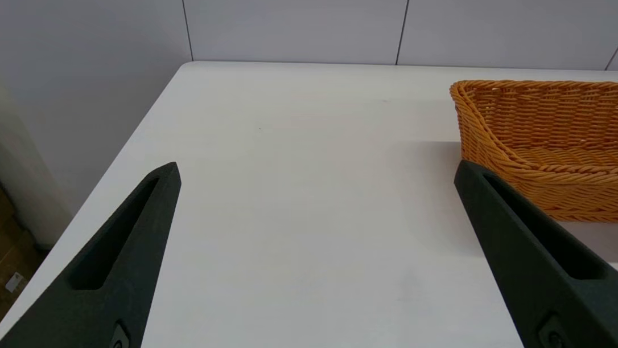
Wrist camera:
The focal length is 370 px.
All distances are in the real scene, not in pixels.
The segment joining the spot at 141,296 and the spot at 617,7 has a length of 86.5 cm.
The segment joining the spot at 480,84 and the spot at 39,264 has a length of 121.8 cm.
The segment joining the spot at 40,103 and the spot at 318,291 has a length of 73.7 cm.
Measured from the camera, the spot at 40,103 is 73.3 cm away.
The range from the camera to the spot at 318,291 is 32.2 cm.
